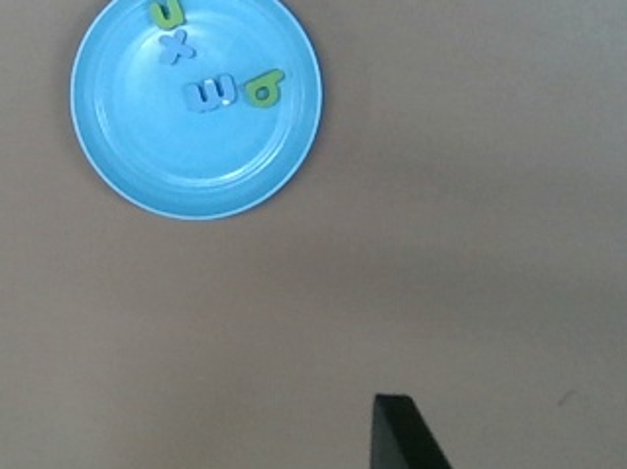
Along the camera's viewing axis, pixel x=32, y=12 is 23 in out.
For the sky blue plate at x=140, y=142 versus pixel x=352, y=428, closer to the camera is the sky blue plate at x=140, y=142.
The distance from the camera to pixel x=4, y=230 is 25 in.
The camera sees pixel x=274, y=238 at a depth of 26 in.
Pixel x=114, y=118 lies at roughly 24 in from the camera.
